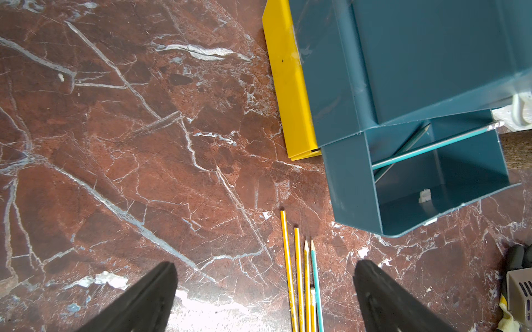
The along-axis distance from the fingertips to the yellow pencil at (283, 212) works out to 5.7 in.
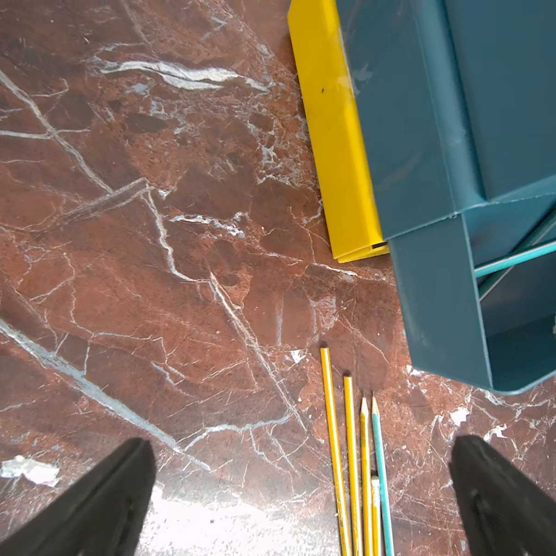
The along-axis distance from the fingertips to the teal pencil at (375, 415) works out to 5.0 in.
